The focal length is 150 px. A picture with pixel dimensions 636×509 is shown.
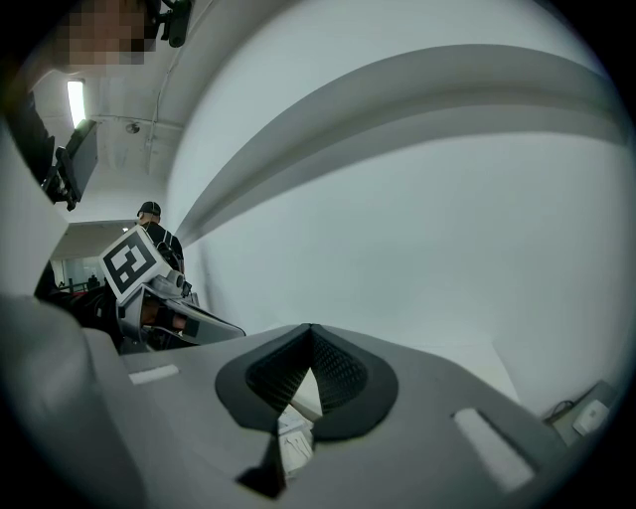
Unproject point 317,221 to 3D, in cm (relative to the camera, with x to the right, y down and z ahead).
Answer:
(1.3, -10.5, 50.8)

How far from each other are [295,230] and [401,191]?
383 mm

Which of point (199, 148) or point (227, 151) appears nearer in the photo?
point (227, 151)

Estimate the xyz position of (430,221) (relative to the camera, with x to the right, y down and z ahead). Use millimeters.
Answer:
(291, -76, 314)

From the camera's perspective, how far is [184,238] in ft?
5.827

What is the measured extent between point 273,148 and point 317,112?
0.806 feet

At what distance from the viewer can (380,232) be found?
39.3 centimetres

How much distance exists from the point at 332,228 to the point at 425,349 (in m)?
0.465

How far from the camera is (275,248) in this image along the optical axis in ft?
2.106

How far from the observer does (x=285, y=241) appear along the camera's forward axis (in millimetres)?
603

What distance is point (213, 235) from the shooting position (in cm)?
108.0

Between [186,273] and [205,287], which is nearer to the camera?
[205,287]

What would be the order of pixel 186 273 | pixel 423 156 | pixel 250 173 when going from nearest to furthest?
pixel 423 156 → pixel 250 173 → pixel 186 273

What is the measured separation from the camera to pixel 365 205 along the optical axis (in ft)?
1.348

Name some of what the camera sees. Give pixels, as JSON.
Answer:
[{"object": "dark cap", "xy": [150, 208]}]

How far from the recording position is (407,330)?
35.5 centimetres

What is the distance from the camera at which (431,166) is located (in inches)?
11.63

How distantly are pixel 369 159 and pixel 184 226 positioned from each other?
1.839 m
